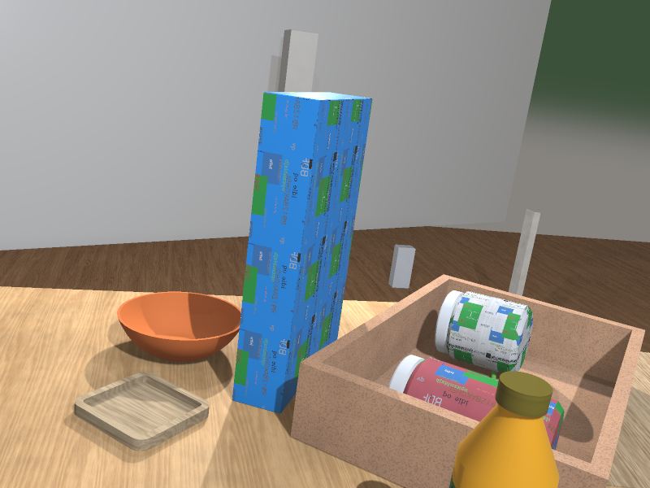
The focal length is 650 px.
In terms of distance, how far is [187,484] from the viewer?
0.514 metres

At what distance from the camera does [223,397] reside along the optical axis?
0.651 metres

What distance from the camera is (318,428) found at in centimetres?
57.9

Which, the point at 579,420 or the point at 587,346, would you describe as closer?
the point at 579,420

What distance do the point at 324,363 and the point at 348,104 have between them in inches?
10.20

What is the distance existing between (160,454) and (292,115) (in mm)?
311

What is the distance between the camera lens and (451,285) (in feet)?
2.900

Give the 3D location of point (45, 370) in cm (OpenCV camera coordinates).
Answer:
(-28.4, 12.8, 65.6)

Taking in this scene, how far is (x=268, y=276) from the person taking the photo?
605mm

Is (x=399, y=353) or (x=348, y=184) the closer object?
(x=348, y=184)

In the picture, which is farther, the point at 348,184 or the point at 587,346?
the point at 587,346

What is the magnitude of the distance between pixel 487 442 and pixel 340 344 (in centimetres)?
26.8

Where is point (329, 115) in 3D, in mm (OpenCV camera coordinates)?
(4, -117, 592)

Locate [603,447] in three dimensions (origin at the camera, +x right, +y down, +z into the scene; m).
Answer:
(0.216, 0.158, 0.502)

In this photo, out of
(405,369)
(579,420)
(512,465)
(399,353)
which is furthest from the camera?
(399,353)

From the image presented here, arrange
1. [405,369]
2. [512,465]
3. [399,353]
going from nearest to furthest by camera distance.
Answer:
1. [512,465]
2. [405,369]
3. [399,353]

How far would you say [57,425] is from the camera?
56.7 centimetres

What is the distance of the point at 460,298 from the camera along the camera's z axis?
0.774 meters

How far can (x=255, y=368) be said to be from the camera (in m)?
0.631

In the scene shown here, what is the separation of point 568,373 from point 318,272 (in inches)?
14.38

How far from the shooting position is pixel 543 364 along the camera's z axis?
2.705ft

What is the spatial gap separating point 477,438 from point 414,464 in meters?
0.174

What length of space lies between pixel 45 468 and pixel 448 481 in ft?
1.056
